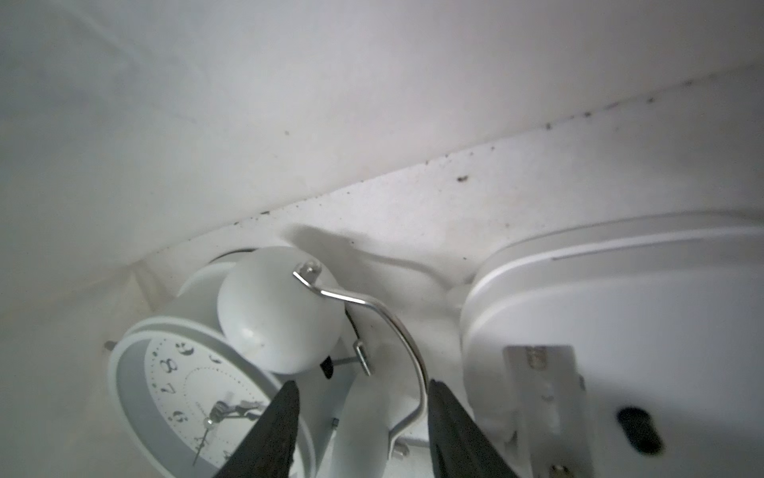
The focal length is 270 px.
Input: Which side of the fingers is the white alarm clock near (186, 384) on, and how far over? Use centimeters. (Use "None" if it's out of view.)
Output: left: 8.9 cm
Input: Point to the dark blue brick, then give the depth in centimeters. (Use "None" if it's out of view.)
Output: None
